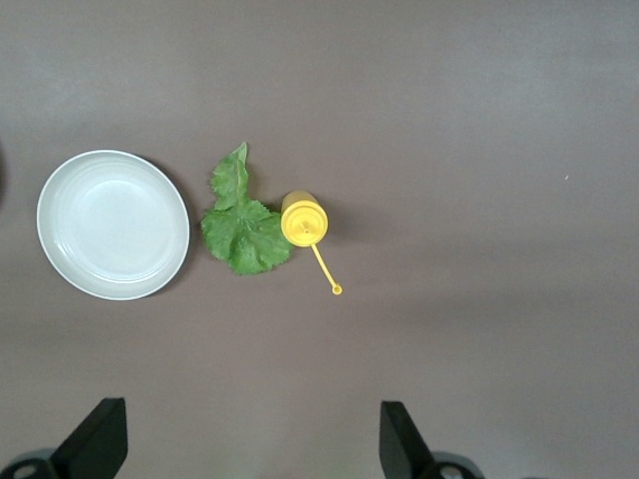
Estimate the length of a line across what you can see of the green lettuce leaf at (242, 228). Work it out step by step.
Physical size ≈ 14.6 cm
Endpoints: (214, 170), (263, 271)
Apparent size = √((263 − 214)² + (271 − 170)²) = 112 px
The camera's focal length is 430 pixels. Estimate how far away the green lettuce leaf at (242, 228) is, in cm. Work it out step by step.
Depth = focal length × physical size / apparent size = 430 × 14.6 / 112 = 56.1 cm
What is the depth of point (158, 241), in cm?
58.3
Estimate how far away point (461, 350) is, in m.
0.625
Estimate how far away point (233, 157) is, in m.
0.558
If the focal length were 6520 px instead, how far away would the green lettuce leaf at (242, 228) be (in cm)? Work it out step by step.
Depth = focal length × physical size / apparent size = 6520 × 14.6 / 112 = 849.9 cm
